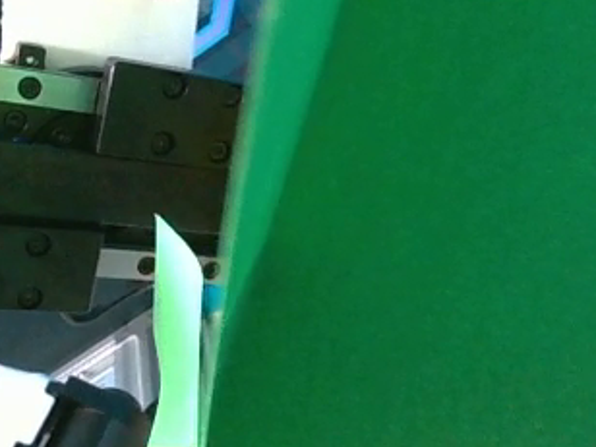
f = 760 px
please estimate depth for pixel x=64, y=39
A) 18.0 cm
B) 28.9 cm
A

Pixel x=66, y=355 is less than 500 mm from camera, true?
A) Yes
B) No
B

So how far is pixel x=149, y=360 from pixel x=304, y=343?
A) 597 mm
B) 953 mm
A

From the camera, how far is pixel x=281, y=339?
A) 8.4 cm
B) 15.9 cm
B

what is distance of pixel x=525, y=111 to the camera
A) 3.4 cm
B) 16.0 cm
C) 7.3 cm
B

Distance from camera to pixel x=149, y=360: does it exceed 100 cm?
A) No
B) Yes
A

